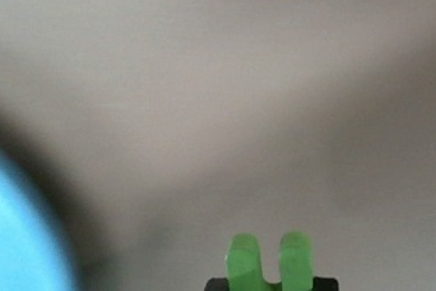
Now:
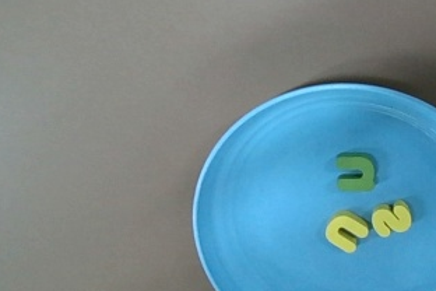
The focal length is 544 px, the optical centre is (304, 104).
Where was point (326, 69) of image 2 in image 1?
out of view
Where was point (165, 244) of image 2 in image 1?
out of view
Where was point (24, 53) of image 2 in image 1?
out of view
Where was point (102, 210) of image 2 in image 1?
out of view
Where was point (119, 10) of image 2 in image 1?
out of view
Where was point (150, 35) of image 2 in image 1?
out of view
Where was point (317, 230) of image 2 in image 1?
out of view
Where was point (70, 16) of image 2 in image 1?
out of view
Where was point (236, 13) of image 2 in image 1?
out of view
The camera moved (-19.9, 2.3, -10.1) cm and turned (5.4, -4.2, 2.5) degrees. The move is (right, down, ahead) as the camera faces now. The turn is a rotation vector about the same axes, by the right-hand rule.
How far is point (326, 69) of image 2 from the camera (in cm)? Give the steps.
Same point in image 1: out of view, so can't triangulate
Depth by eye ~ 32.8 cm
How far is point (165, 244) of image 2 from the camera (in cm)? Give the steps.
Same point in image 1: out of view, so can't triangulate
Depth by eye ~ 38.2 cm
